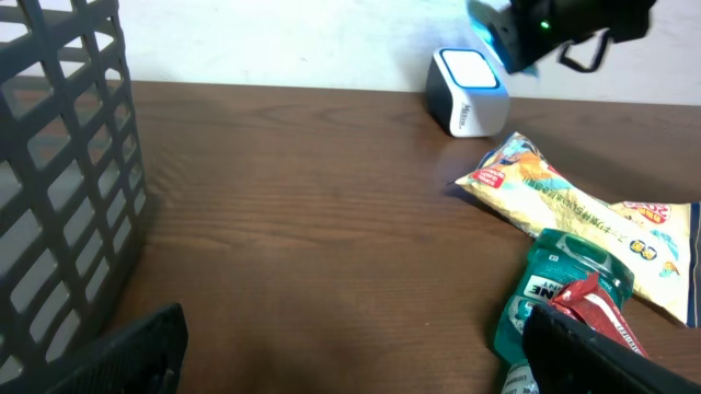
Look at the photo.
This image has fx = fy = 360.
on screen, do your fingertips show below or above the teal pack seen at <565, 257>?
below
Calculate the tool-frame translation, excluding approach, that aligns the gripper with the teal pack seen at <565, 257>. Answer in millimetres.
right by 169 mm / down by 93 mm
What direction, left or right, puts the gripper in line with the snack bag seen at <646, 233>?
right
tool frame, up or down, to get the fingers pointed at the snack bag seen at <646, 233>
down
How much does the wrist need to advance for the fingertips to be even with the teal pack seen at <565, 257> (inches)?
6.3 in
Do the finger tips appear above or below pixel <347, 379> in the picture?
above
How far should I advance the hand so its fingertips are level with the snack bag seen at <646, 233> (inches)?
7.1 in
